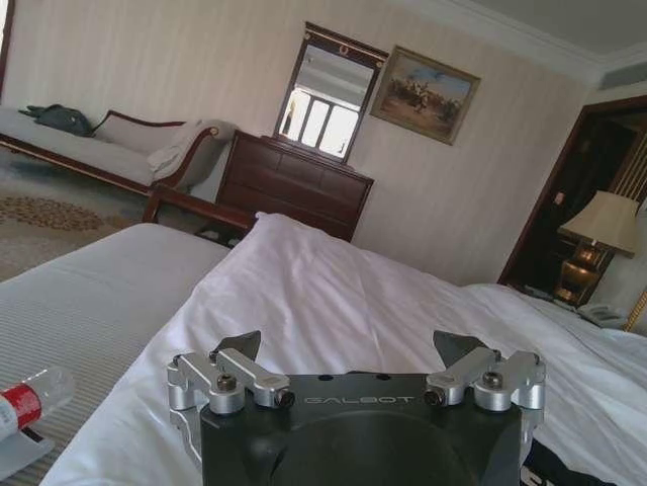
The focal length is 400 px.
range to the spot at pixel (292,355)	0.7 metres
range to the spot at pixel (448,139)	3.5 metres
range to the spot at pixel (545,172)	3.6 metres
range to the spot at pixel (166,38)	3.3 metres
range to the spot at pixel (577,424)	0.9 metres
